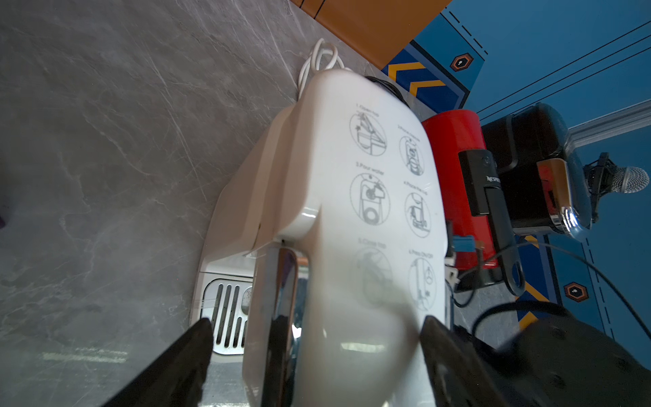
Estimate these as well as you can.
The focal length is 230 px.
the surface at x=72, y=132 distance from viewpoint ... 23.6 centimetres
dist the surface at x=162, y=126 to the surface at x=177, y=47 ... 11.7 centimetres
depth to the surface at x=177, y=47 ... 31.4 centimetres
